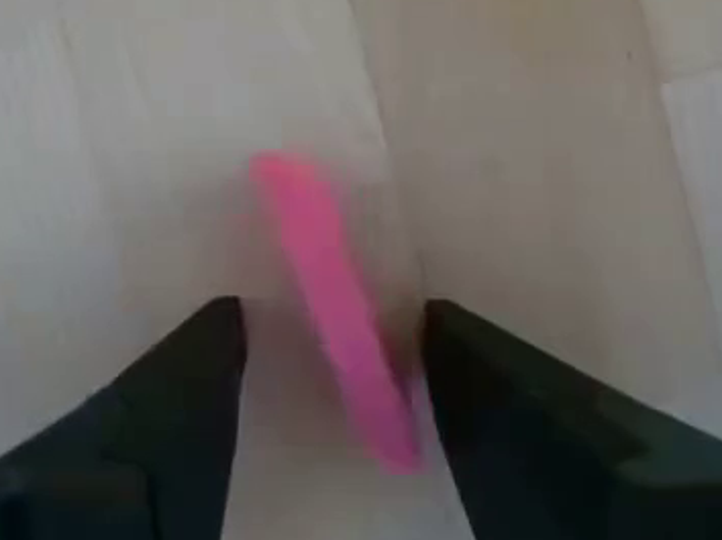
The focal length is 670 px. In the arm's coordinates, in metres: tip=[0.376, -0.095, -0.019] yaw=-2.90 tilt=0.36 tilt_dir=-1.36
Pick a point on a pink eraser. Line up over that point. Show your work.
Pink eraser: pixel (313, 263)
Where the gripper would land: (343, 333)
Gap right in the image ≈ -0.005 m
Gap up in the image ≈ 0.012 m
Image right, in the arm's axes = (cos(yaw), sin(yaw)) = (cos(-2.90), sin(-2.90)) = (-0.971, -0.239)
Image up, in the arm's axes = (-sin(yaw), cos(yaw)) = (0.239, -0.971)
Move = gap right × image right + gap up × image up = -0.005 × (-0.971, -0.239) + 0.012 × (0.239, -0.971) = (0.008, -0.010) m
Goal = tip + move = (0.376, -0.095) + (0.008, -0.010) = (0.384, -0.105) m
Length of the move = √(0.008² + (-0.010)²) = 0.013 m
Lined up before moving (within 0.02 m)? 0.013 < 0.02, so yes
